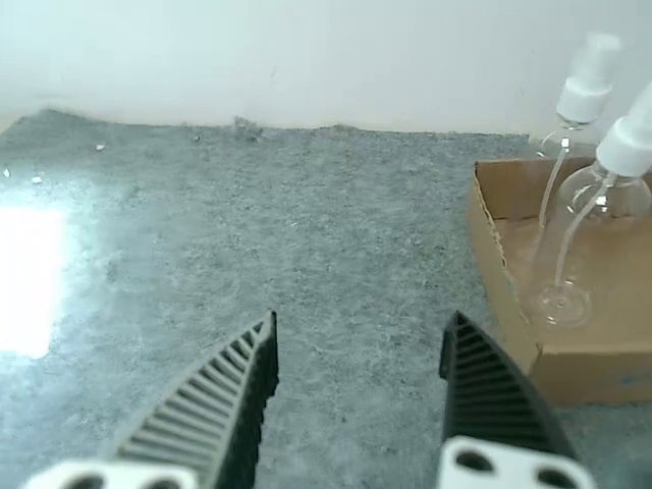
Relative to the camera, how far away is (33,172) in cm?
45.8

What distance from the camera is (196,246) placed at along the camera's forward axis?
1.192 ft

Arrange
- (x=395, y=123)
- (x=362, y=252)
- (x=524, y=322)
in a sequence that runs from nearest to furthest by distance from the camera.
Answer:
(x=524, y=322) < (x=362, y=252) < (x=395, y=123)

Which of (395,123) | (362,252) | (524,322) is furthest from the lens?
(395,123)

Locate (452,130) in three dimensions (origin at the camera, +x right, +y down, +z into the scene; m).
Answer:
(0.126, -0.114, 0.455)

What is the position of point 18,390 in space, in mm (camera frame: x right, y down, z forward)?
(-191, 90, 286)

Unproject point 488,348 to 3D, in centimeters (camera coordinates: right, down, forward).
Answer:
(3.8, 2.4, 10.7)

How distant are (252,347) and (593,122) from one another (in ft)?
0.76

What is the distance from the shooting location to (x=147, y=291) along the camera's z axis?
13.16 inches

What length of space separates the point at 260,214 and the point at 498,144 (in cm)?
23.1

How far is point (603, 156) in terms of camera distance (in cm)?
20.9

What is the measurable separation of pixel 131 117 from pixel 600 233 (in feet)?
1.55

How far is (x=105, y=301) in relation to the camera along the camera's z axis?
1.089 ft

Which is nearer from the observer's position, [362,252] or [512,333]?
[512,333]

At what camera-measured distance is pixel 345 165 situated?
1.388ft

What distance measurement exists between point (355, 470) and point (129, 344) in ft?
0.55

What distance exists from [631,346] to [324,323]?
16.6 centimetres

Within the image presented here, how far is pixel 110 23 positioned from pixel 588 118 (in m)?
0.42

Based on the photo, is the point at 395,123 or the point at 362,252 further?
the point at 395,123

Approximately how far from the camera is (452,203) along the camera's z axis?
37.4 centimetres

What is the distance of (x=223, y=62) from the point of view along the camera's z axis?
44.9cm

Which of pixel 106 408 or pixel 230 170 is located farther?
pixel 230 170

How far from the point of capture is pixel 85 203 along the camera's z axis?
416 millimetres
